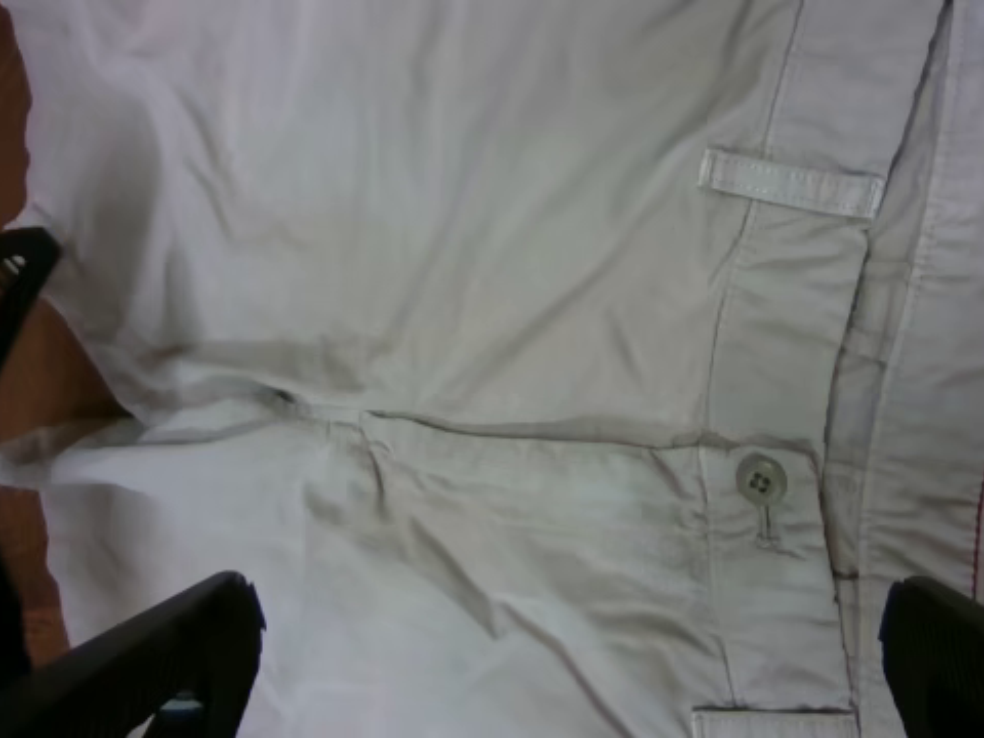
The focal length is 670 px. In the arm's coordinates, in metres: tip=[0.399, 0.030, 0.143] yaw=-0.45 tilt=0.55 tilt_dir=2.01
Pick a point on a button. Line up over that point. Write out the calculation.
Button: pixel (761, 474)
Going straight down, the gripper lands at: (760, 432)
Gap right in the picture ≈ 0.000 m
Gap up in the picture ≈ -0.014 m
Picture right, in the arm's axes = (cos(yaw), sin(yaw)) = (cos(-0.45), sin(-0.45)) = (0.900, -0.435)
Picture up, in the arm's axes = (-sin(yaw), cos(yaw)) = (0.435, 0.900)
Move = gap right * picture right + gap up * picture up = 0.000 * (0.900, -0.435) + (-0.014) * (0.435, 0.900) = (-0.006, -0.013) m
New position = tip + move = (0.399, 0.030) + (-0.006, -0.013) = (0.393, 0.017) m
Distance to move = sqrt((-0.006)^2 + (-0.013)^2) = 0.014 m
Lined up to begin with (within 0.02 m)? 0.014 < 0.02, so yes
